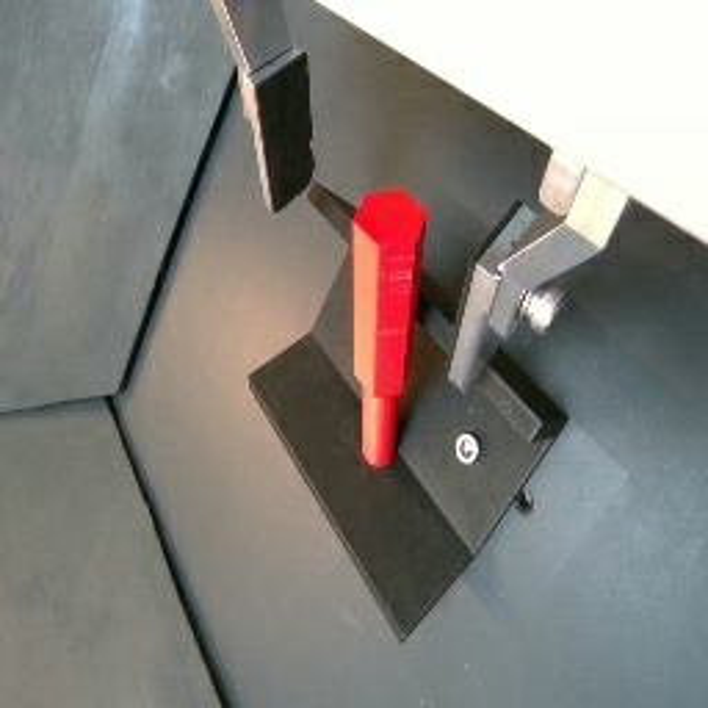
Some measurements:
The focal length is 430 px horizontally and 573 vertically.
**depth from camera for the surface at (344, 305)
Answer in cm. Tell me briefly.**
The surface at (344, 305) sits 22.7 centimetres from the camera.

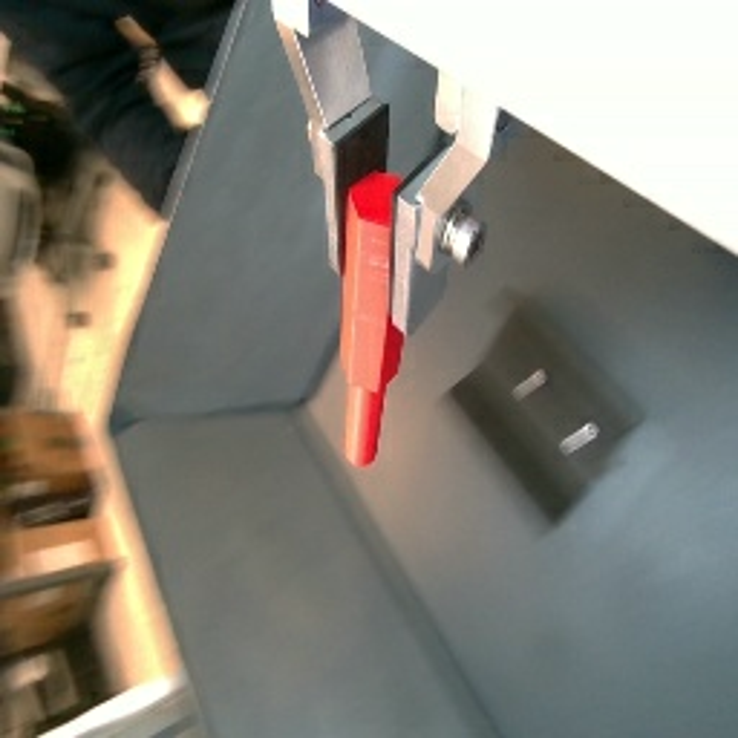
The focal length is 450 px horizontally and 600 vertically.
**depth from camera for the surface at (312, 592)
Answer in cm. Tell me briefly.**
The surface at (312, 592) sits 44.7 centimetres from the camera.

